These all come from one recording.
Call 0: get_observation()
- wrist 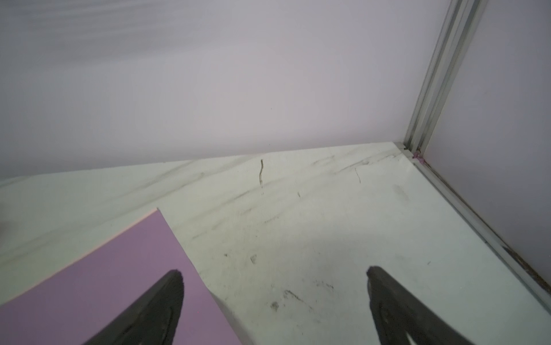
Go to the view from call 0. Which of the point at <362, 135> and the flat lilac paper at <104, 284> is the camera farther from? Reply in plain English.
The point at <362, 135> is further away.

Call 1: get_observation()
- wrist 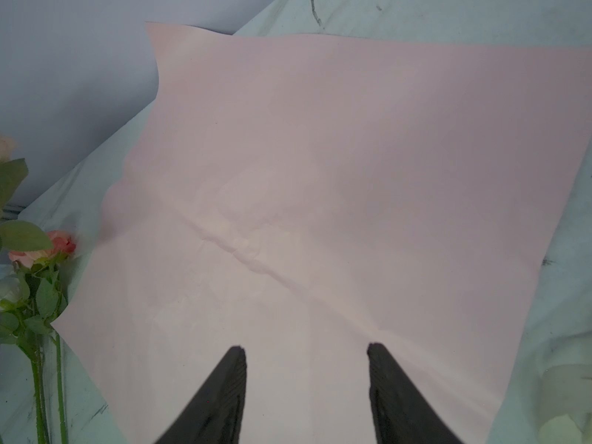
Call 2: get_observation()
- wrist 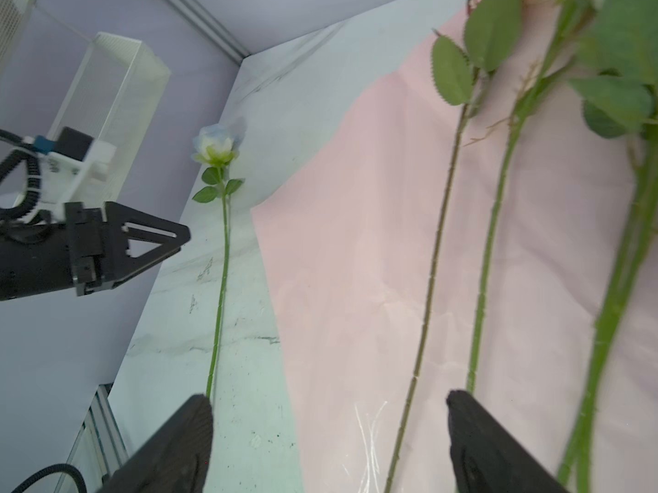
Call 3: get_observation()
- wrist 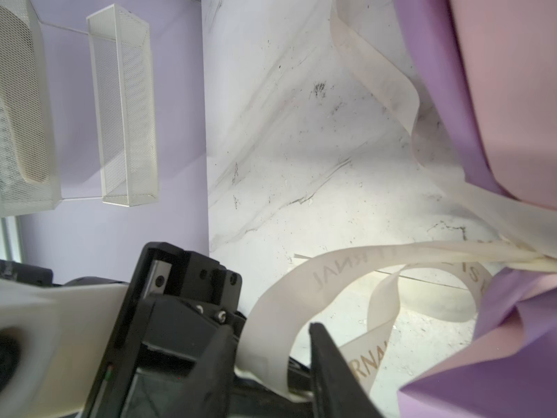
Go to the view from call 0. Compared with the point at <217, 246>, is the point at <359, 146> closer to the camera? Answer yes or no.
no

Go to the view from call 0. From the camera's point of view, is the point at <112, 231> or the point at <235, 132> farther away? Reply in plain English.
Looks like the point at <235, 132>.

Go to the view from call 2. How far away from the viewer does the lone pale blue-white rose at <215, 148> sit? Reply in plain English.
53.5 centimeters.

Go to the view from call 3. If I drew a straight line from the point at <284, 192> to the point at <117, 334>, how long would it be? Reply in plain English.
About 26.3 centimeters apart.

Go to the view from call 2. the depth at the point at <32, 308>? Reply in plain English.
The point at <32, 308> sits about 53.6 centimeters away.

